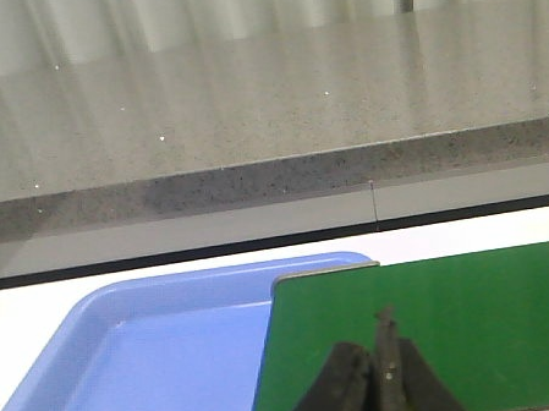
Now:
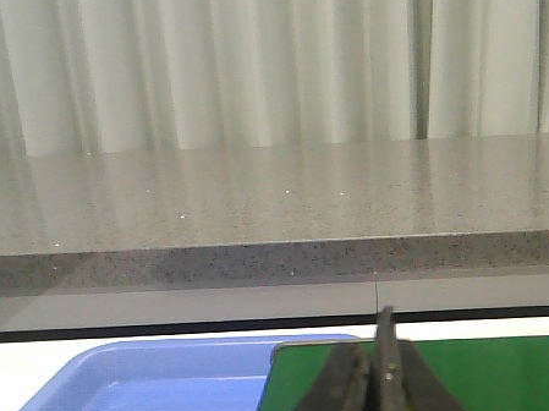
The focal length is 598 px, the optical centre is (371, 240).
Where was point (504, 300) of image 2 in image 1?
[505, 194]
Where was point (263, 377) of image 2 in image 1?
[267, 305]
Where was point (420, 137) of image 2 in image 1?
[405, 9]
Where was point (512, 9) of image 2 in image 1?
out of view
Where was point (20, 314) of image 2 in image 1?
[16, 259]
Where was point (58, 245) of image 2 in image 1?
[38, 186]
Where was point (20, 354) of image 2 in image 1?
[24, 299]
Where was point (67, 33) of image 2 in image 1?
out of view
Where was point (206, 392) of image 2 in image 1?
[213, 323]
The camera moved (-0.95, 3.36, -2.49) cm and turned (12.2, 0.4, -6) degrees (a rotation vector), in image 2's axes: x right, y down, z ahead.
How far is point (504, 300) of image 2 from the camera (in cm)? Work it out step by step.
Match in image 1: (505, 194)
Lens distortion: small
Without the rotation = (505, 194) rotated by (-12.2, -0.4, 6) degrees = (499, 336)
Parallax in y = 336 - 300 = 36 px
Pixels from centre = 336 - 240 = 96 px
Depth = (focal length * move down - pixels from centre * move ahead) / parallax = (598 * 3.36 - 96 * (-2.49)) / 36 = (2009.28 - (-239.04)) / 36 = 2248.32 / 36 = 62.5 cm
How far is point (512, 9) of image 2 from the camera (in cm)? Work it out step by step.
Match in image 1: out of view, so can't triangulate
Estimated depth ≈ 102.1 cm
